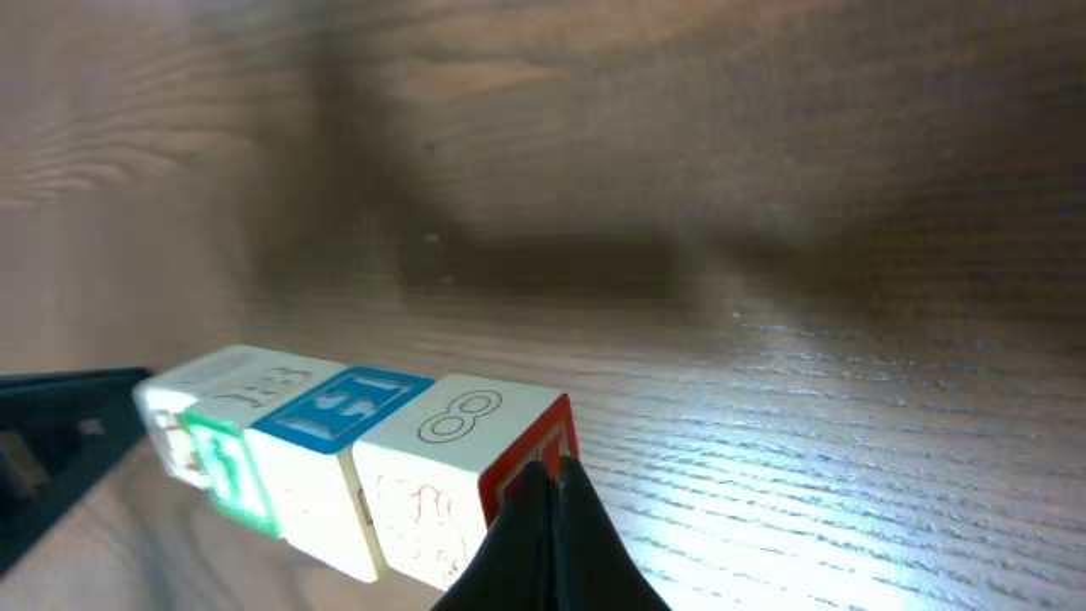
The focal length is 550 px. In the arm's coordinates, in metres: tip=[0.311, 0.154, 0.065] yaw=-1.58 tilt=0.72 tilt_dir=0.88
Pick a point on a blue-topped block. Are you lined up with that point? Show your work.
Blue-topped block: pixel (326, 418)
Where the gripper would land if it went straight down: (688, 425)
Gap right in the picture: about -0.047 m
Gap up in the picture: about 0.012 m
Picture right, in the arm's axes = (cos(yaw), sin(yaw)) = (cos(-1.58), sin(-1.58)) = (-0.009, -1.000)
Picture up, in the arm's axes = (-sin(yaw), cos(yaw)) = (1.000, -0.009)
Move = gap right * picture right + gap up * picture up = -0.047 * (-0.009, -1.000) + 0.012 * (1.000, -0.009) = (0.012, 0.047) m
Goal = tip + move = (0.311, 0.154) + (0.012, 0.047) = (0.323, 0.201) m
Distance to move = sqrt(0.012^2 + 0.047^2) = 0.049 m
Lined up (within 0.02 m)? 0.049 >= 0.02, so no
